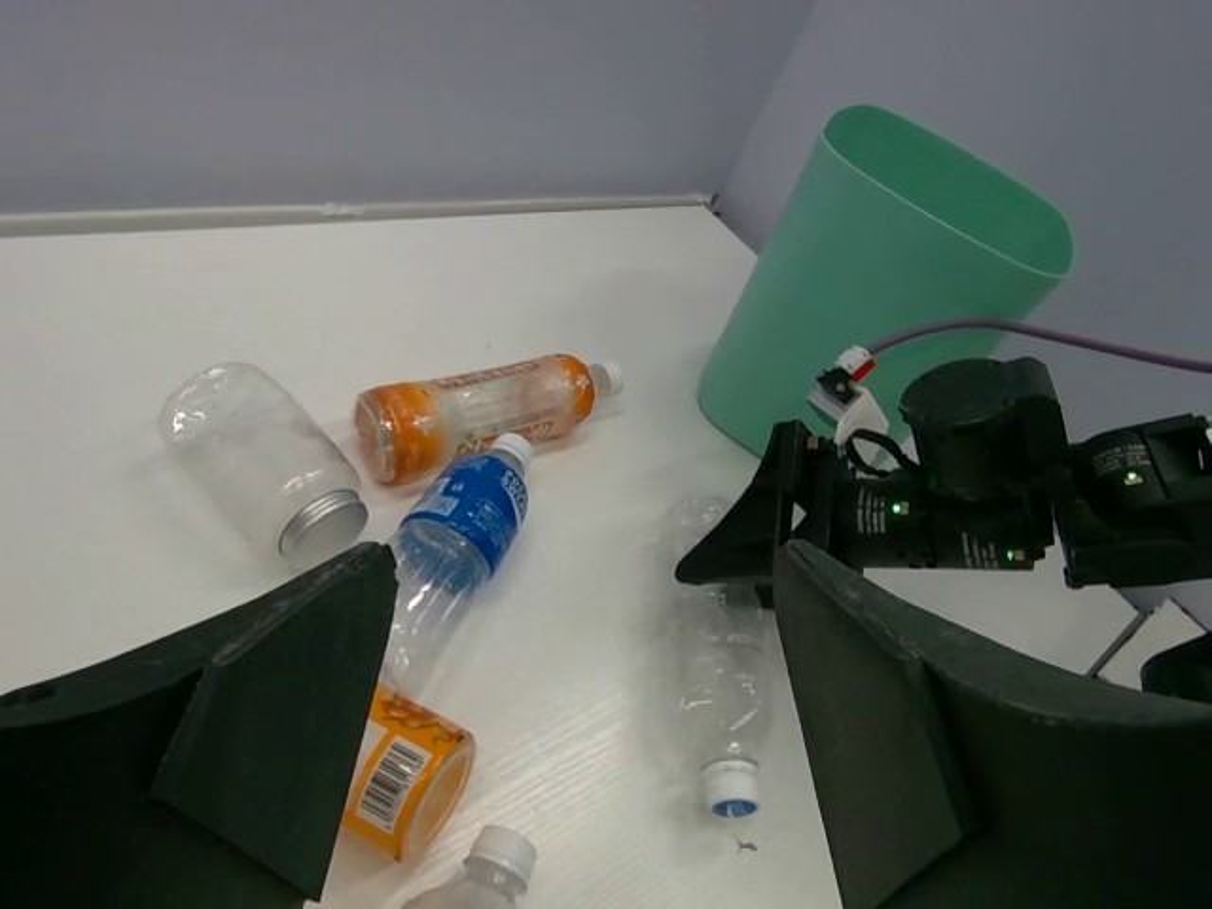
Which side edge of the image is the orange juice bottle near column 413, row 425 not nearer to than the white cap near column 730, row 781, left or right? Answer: Right.
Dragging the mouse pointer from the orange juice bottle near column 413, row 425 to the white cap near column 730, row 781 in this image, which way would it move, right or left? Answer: Right.
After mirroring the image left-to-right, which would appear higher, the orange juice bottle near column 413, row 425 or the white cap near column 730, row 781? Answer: The orange juice bottle.
